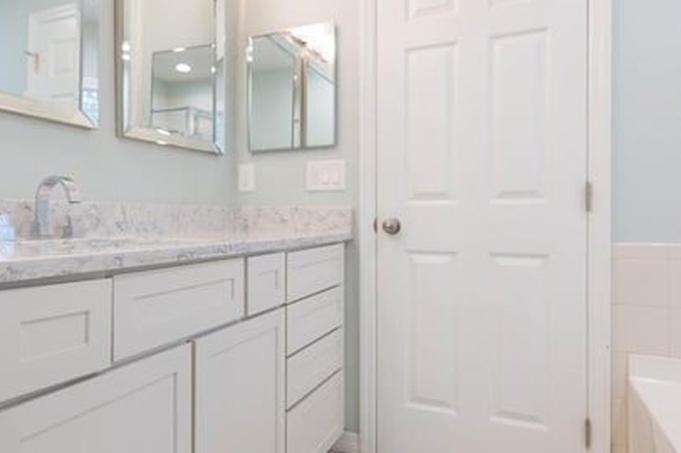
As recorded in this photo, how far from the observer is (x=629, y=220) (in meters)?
1.69

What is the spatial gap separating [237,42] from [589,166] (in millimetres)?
1492

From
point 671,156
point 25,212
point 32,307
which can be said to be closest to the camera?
point 32,307

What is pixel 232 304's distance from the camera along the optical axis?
1.11 meters

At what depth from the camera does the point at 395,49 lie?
1894 mm

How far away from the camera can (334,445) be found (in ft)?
6.42

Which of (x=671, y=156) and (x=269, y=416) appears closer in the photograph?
(x=269, y=416)

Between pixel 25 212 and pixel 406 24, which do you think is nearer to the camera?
pixel 25 212

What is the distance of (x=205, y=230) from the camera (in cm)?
189

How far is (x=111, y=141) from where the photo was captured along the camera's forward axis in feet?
4.79

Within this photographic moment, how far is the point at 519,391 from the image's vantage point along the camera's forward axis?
179 centimetres

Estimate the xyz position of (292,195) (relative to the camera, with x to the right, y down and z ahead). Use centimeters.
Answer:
(-21, -13, 205)

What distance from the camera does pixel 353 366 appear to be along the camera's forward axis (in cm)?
196

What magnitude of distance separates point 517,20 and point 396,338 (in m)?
1.22

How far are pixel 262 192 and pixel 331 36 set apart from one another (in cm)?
71

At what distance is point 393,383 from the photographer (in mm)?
1922

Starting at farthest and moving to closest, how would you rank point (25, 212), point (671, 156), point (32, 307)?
point (671, 156) > point (25, 212) > point (32, 307)

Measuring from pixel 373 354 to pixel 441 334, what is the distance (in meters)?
0.27

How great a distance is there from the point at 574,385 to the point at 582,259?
42 cm

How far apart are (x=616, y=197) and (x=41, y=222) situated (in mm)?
1731

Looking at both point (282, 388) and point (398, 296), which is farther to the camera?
point (398, 296)

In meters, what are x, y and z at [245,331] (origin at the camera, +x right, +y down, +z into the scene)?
(-0.24, 0.26, 1.16)

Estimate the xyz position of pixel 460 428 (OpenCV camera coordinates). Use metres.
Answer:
(0.42, 0.74, 1.85)
